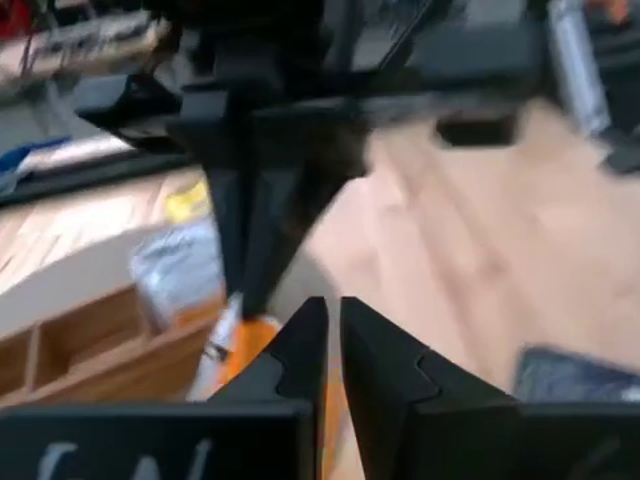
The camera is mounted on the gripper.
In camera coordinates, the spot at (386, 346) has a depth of 77 millimeters.
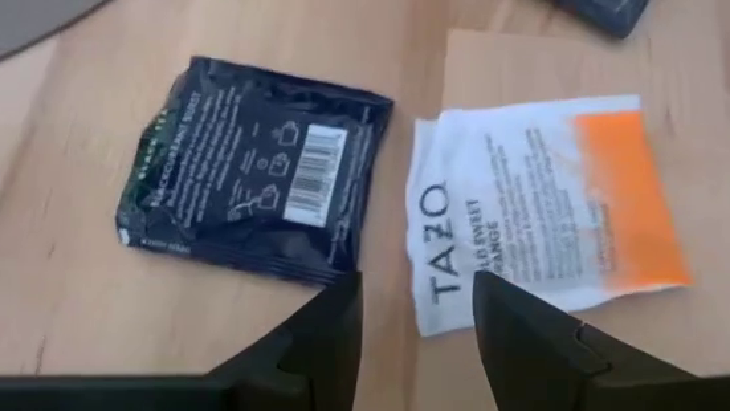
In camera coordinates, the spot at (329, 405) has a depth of 68 millimeters.
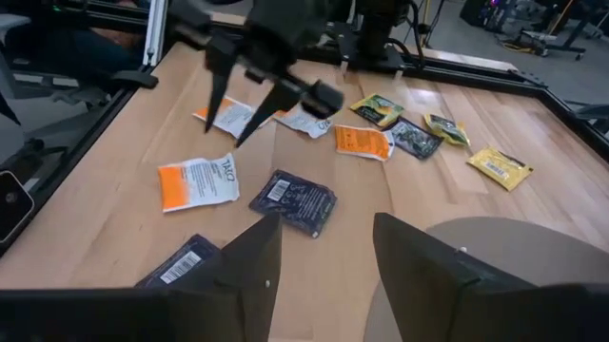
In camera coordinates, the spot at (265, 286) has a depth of 77 millimeters.
